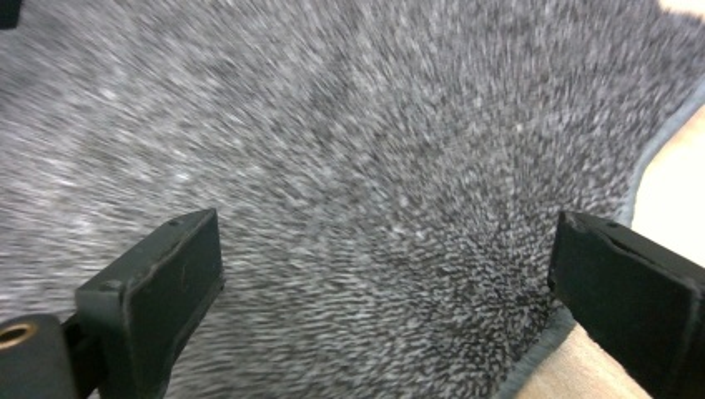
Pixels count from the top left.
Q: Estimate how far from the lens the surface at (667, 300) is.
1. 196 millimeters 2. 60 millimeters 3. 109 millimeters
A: 2.
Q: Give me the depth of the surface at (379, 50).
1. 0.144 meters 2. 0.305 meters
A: 1.
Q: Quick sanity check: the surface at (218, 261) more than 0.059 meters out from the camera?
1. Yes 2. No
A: 1.
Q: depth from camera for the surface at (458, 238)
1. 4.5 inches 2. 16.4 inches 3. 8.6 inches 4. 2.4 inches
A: 1.
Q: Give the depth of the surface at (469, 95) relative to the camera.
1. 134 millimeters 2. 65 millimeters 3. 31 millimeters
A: 1.
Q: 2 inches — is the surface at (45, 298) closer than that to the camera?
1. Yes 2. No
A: 2.
